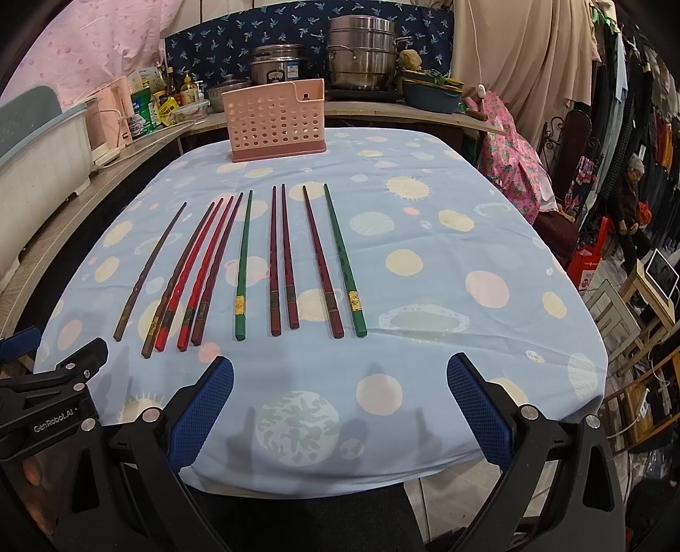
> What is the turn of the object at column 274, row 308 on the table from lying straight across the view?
Approximately 80°
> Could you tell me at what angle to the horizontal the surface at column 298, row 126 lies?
Approximately 90°
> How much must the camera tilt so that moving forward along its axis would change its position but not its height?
Approximately 46°
